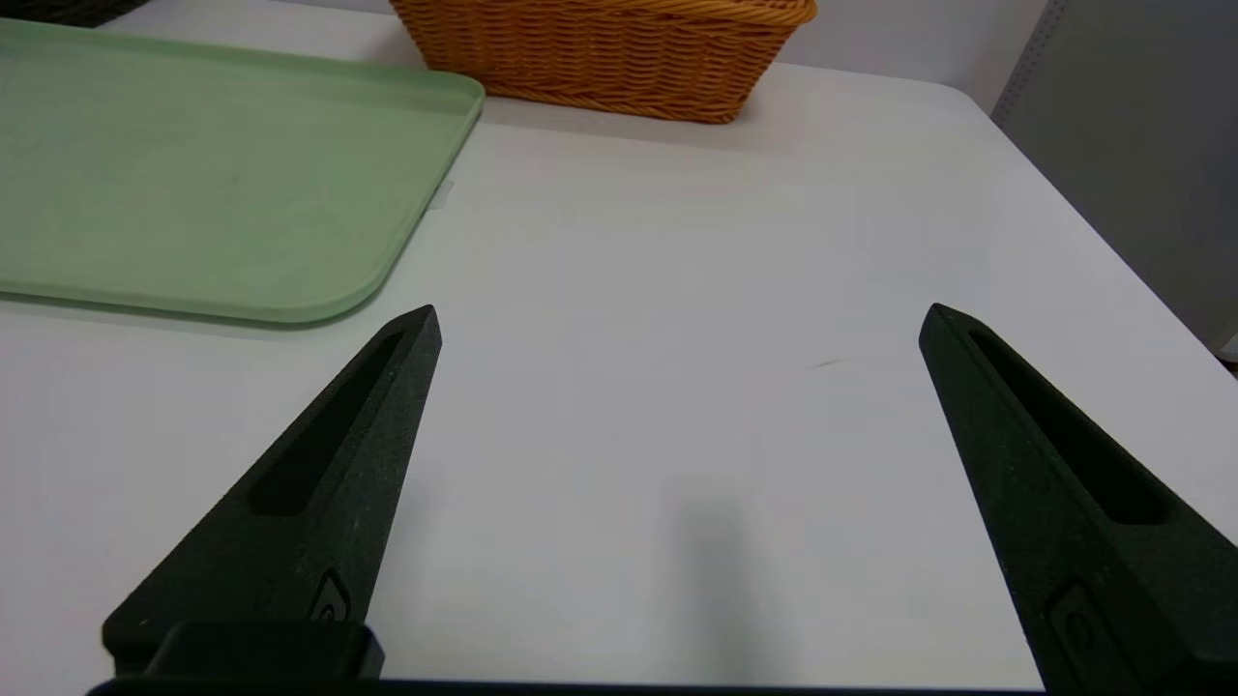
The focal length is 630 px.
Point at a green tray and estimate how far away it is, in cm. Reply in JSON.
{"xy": [221, 172], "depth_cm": 32.9}
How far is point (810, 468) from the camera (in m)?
0.229
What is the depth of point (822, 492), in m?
0.221
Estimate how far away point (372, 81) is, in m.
0.430
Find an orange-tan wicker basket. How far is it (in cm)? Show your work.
Location: (663, 59)
Endpoints: (426, 61), (771, 61)
Size in the image = 771 − 426 = 345 px
Physical size ≈ 23.5 cm
Depth = focal length × physical size ÷ size in the image = 630 × 23.5 ÷ 345 = 42.9 cm
